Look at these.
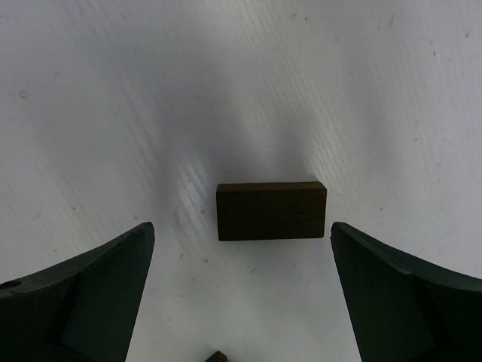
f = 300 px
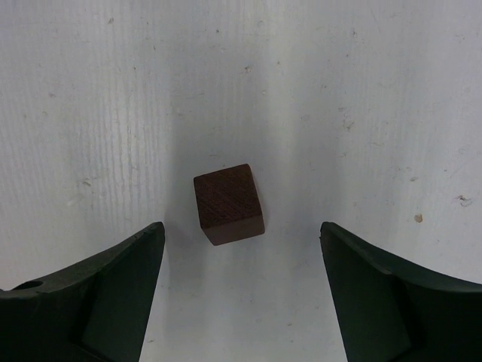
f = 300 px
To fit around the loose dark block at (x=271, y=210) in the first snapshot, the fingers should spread 3.2 cm.
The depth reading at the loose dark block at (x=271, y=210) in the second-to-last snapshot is 16.0 cm.
